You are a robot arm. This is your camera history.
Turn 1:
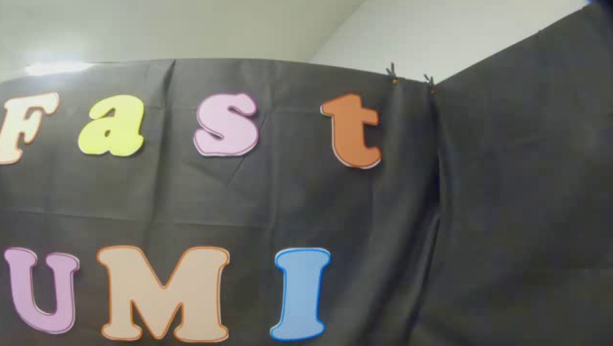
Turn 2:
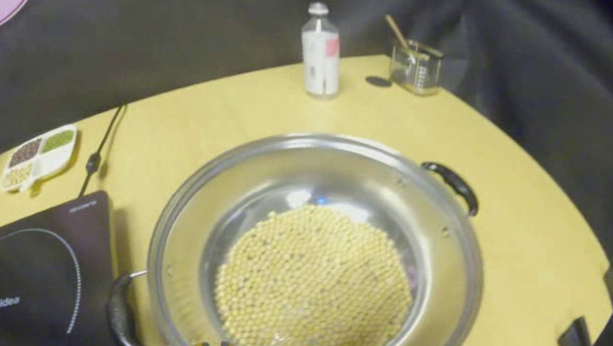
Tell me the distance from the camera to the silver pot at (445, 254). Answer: roughly 27.0 cm
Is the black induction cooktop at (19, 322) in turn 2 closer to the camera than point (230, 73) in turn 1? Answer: yes
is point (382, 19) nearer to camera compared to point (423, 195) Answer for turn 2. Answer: no
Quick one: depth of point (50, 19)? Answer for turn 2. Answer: roughly 34.2 cm
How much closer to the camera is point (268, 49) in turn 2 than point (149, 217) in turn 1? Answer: 15.9 cm
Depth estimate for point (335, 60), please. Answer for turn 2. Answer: roughly 50.2 cm
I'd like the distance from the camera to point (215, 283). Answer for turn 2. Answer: roughly 26.4 cm
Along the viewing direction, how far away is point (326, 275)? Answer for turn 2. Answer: roughly 28.8 cm
